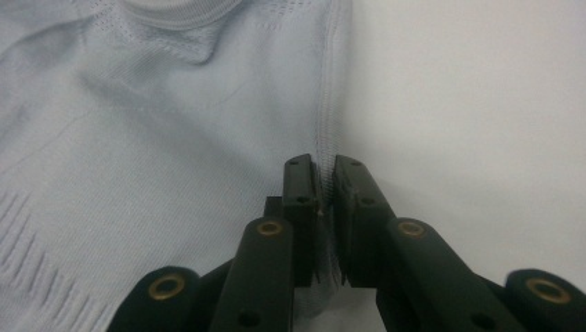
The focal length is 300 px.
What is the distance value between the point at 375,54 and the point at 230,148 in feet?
0.325

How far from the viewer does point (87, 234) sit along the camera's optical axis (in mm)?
111

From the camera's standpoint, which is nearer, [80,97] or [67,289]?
[67,289]

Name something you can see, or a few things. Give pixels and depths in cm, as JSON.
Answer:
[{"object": "cloth", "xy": [172, 139], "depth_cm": 12.9}]

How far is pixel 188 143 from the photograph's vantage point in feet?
0.419

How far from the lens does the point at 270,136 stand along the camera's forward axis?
4.88 inches

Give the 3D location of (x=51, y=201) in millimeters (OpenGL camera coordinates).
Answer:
(-97, -14, -120)

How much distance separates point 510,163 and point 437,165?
1.34 inches

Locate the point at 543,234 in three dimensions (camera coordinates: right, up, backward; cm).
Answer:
(10.6, -2.9, -12.6)

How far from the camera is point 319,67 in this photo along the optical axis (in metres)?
0.129

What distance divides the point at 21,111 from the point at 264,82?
12.5 centimetres

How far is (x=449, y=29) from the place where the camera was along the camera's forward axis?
0.172 m

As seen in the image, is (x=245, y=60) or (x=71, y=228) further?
(x=245, y=60)

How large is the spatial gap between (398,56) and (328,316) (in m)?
0.137

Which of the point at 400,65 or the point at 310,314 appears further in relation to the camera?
the point at 400,65

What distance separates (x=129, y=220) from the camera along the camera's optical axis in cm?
11.2

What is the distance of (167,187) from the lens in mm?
116

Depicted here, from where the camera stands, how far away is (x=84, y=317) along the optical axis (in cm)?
9.8
